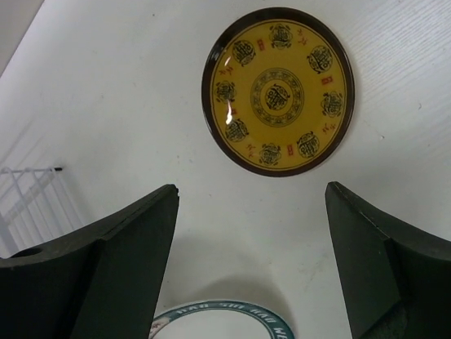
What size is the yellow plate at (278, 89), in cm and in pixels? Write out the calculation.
True size: about 14.8 cm
Edge pixels: (257, 11), (298, 172)
Apparent size = sqrt((298 - 257)^2 + (172 - 11)^2) = 166 px
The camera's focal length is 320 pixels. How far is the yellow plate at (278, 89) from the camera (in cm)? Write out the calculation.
Depth = focal length * true size / apparent size = 320 * 14.8 / 166 = 28.5 cm
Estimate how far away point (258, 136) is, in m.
0.32
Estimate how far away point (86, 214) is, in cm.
47.0
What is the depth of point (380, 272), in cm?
8.1
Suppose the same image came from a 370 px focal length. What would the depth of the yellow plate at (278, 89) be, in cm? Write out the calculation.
Depth = focal length * true size / apparent size = 370 * 14.8 / 166 = 33.0 cm
